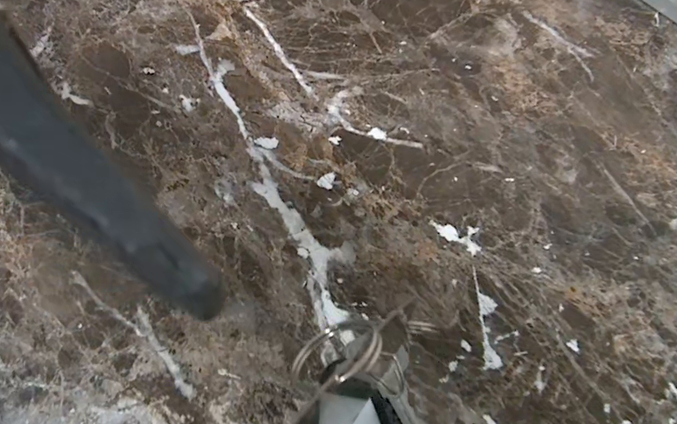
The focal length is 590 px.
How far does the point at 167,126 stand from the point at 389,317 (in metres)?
0.153

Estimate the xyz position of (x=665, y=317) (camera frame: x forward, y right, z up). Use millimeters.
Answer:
(265, 136, -41)

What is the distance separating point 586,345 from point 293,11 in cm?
23.8

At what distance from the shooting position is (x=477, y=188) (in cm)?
29.6

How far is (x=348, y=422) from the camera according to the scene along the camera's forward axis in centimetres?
23.6

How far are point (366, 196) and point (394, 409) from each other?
0.317ft

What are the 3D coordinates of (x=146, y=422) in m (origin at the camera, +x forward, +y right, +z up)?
(0.232, -0.078, -0.079)

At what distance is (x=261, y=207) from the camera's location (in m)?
0.287

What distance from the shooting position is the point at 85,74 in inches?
12.99

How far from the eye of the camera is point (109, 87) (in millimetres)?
325

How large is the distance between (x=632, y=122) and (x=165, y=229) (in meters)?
0.308

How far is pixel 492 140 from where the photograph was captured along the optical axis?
1.025ft

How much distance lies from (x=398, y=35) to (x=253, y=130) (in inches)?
4.23

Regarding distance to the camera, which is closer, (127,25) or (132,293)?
(132,293)

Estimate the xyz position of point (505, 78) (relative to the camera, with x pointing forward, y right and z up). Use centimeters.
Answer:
(33.6, 9.1, 7.0)

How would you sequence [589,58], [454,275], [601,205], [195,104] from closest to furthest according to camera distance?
[454,275], [601,205], [195,104], [589,58]

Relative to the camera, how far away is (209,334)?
25.2cm

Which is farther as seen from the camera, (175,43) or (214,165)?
(175,43)

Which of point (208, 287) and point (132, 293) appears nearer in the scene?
point (208, 287)

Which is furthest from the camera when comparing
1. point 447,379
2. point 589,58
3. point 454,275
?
point 589,58

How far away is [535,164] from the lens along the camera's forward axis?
1.001 feet

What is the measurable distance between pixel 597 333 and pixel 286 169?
155mm

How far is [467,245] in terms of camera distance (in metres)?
0.279
